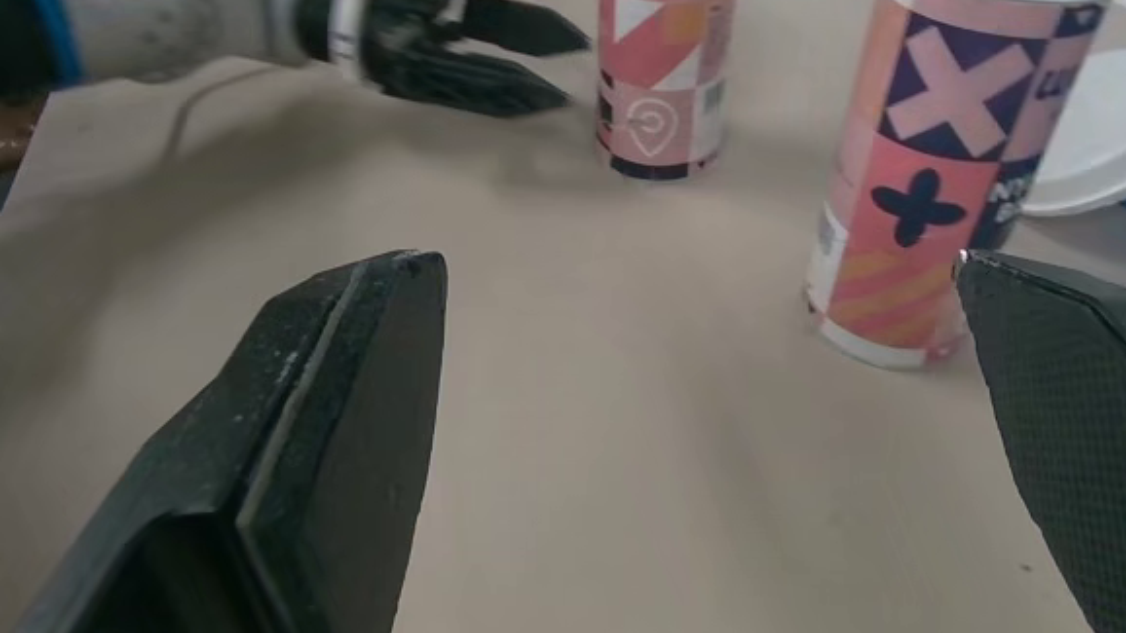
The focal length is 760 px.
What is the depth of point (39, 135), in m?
0.38
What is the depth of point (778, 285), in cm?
33.0
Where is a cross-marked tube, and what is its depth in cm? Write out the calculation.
Pixel: (945, 143)
Opposite edges: (851, 104), (1030, 185)
Apparent span = sqrt((1030 - 851)^2 + (185 - 104)^2) = 196 px
Real span ≈ 6.3 cm
Depth = focal length * real span / apparent span = 760 * 6.3 / 196 = 24.4 cm
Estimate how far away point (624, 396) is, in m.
0.27
